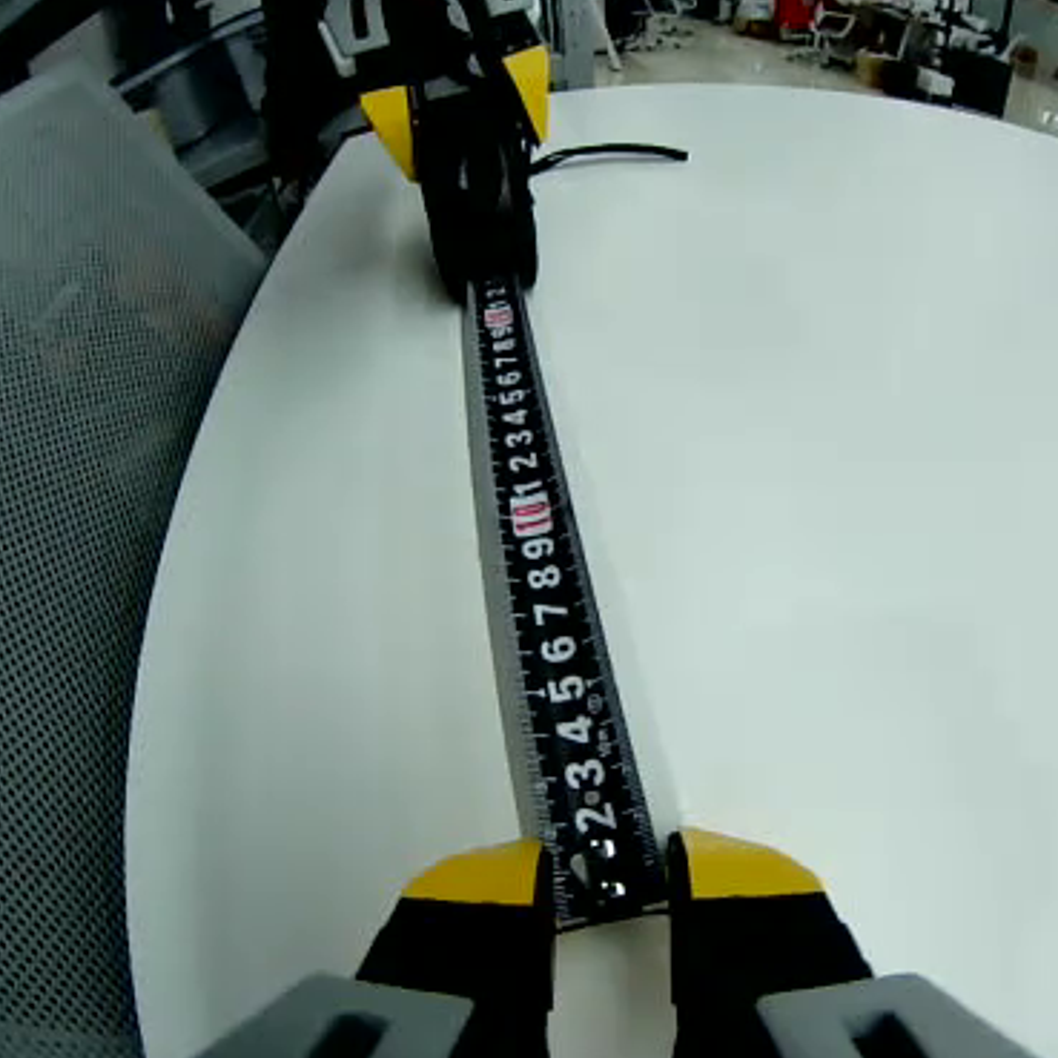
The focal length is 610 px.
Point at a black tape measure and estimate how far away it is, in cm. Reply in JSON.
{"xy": [560, 703], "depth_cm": 13.3}
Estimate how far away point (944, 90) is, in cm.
295.2
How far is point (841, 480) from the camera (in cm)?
18.5
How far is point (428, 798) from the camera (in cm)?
13.4
